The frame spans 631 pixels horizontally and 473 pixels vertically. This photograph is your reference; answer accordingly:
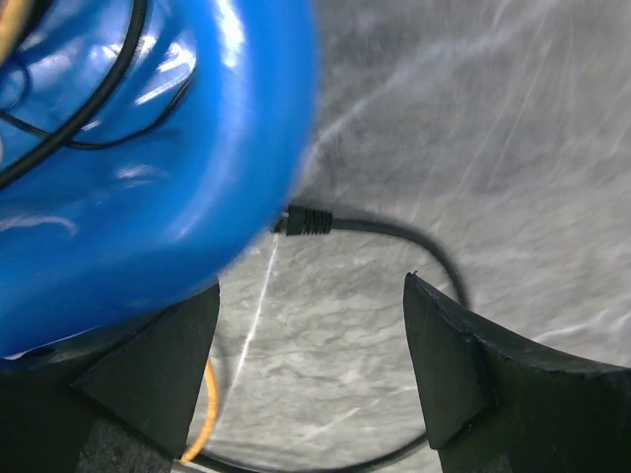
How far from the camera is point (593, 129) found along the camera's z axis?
18.5 cm

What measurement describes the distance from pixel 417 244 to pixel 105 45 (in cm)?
17.0

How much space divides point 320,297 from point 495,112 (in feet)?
0.422

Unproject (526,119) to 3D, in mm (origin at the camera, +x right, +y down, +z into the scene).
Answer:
(96, -54, 181)

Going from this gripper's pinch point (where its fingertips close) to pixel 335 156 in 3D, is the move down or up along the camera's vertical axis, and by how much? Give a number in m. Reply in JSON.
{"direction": "up", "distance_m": 0.056}

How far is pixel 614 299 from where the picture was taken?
0.229 meters

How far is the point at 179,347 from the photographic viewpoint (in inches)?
4.29

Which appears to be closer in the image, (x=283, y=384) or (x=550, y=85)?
(x=550, y=85)

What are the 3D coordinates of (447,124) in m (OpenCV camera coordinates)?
(0.058, -0.051, 0.181)

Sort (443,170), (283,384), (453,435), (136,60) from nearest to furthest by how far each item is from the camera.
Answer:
1. (453,435)
2. (136,60)
3. (443,170)
4. (283,384)

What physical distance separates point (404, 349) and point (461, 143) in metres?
0.127

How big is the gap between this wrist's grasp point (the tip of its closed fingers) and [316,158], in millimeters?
65

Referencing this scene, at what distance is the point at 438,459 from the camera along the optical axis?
0.102 metres

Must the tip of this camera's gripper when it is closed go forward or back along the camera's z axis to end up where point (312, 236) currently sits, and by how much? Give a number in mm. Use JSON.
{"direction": "forward", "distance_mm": 53}

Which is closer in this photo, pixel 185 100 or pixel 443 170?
pixel 185 100

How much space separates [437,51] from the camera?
0.167 metres

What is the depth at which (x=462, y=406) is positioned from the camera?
0.084 m

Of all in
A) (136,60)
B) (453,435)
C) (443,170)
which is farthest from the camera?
(443,170)

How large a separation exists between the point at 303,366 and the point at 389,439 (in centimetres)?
9.3

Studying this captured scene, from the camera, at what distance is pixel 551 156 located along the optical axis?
0.189 meters

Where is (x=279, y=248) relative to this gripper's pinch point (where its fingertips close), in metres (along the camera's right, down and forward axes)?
(-0.017, -0.011, 0.055)

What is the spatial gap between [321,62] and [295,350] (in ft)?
0.525

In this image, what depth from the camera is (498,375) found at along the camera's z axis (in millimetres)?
66

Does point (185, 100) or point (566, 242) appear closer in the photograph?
point (185, 100)

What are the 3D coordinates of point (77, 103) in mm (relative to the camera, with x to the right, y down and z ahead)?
(-107, -57, 167)

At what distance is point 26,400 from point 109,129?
14.6 centimetres

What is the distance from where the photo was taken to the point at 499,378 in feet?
0.216
